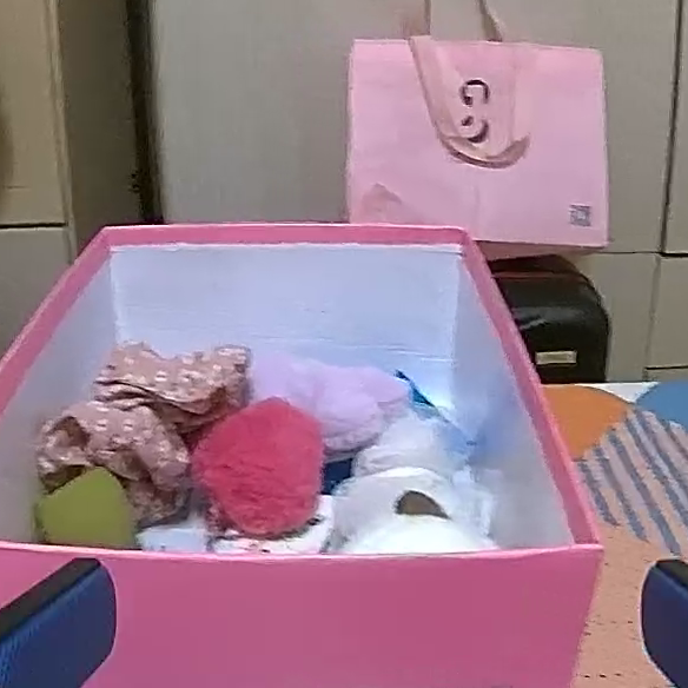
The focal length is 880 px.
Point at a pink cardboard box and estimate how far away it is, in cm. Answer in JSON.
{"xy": [311, 649], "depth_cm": 23.8}
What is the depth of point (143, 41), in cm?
109.4
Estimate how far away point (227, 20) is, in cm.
104.6
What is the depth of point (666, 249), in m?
1.230
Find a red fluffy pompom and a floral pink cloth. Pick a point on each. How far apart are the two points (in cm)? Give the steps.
Red fluffy pompom: pixel (257, 464), depth ≈ 36.3 cm
Floral pink cloth: pixel (149, 419), depth ≈ 35.9 cm
Difference across the image ≈ 4.9 cm
Depth difference = 36.3 − 35.9 = 0.4 cm
Total distance = √(difference across the image² + depth difference²) = √(4.9² + 0.4²) = 4.9 cm
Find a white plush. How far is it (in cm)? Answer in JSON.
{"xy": [419, 503], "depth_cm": 29.1}
